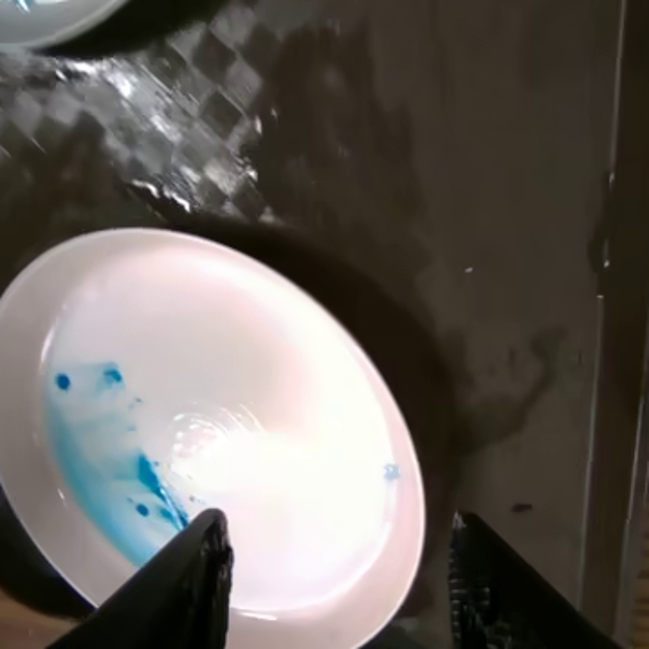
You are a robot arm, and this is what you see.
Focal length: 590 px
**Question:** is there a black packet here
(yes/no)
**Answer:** no

